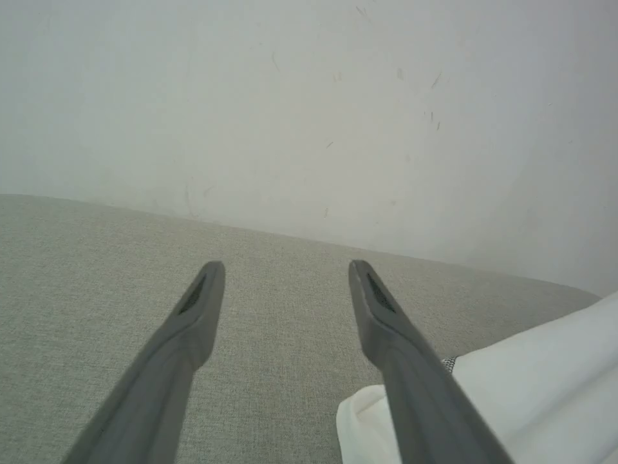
Q1. How far from the camera would you say the spot at x=152, y=182 is (m)? Return JSON.
A1. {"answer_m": 0.564}

Q2. Looking at this photo, what's the depth of the spot at x=264, y=54 (m)? Return JSON.
A2. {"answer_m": 0.476}

Q3. Please tell me the depth of the spot at x=457, y=259 as seen from the camera. [m] Return JSON.
A3. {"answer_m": 0.703}

Q4. How far away from the viewer does the spot at x=96, y=83 sit (m)? Return JSON.
A4. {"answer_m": 0.474}

